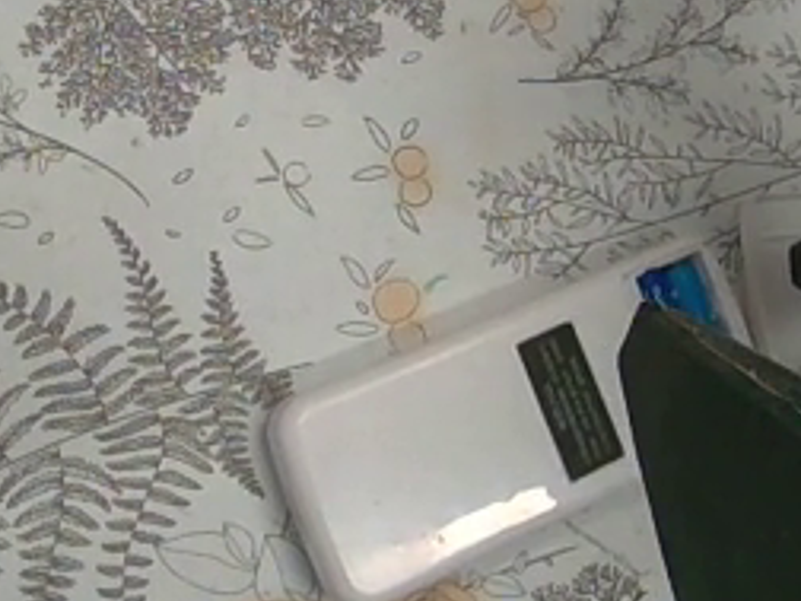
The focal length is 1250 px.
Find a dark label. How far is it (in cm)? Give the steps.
Pixel: (557, 364)
Opposite edges: (543, 336), (597, 465)
Size in pixels = √((597 − 543)² + (465 − 336)²) = 140 px
Actual size ≈ 3.5 cm
Depth = focal length × actual size / size in pixels = 1250 × 3.5 / 140 = 31.2 cm
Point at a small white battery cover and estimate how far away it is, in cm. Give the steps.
Pixel: (443, 456)
Opposite edges: (474, 323), (562, 517)
Size in pixels = √((562 − 474)² + (517 − 323)²) = 213 px
Actual size ≈ 5.2 cm
Depth = focal length × actual size / size in pixels = 1250 × 5.2 / 213 = 30.5 cm
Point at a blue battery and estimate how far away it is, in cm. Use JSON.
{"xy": [675, 284], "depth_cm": 33.1}
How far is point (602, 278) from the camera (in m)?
0.322
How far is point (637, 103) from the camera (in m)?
0.351
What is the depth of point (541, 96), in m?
0.344
